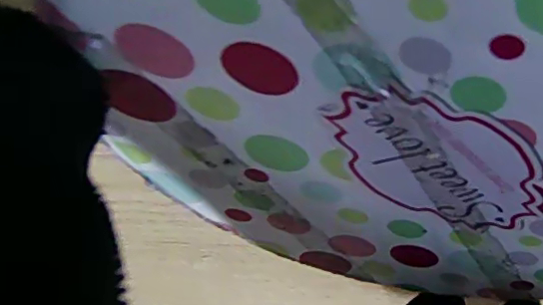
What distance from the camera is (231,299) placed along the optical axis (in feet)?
0.78

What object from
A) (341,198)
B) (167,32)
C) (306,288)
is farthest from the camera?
(306,288)

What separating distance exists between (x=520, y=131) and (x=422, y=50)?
21 millimetres

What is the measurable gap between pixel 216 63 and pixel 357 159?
0.093ft

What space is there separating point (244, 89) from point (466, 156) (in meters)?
0.04

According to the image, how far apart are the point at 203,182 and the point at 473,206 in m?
0.05

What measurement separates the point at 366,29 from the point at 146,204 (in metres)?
0.12

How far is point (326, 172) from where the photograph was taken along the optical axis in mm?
99

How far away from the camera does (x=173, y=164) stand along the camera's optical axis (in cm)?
11.0

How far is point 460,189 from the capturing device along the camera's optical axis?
0.09 m

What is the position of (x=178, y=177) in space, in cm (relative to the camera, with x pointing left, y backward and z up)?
(1.7, -11.5, -0.5)

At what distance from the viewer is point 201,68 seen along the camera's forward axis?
83 mm

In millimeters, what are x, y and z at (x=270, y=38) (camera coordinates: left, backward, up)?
(0, -74, 15)

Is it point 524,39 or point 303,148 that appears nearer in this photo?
point 524,39

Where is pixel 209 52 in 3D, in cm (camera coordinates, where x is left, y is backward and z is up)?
(0.8, -8.0, 1.4)

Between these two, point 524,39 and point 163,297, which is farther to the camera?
point 163,297

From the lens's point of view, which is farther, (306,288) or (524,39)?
(306,288)

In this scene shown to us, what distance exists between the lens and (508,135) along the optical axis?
76mm

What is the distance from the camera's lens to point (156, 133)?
10.2 centimetres

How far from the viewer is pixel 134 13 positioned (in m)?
0.08

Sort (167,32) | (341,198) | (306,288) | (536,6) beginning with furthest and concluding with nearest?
(306,288)
(341,198)
(167,32)
(536,6)

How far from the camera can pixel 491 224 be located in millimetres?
101

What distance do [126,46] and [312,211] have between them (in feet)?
0.16
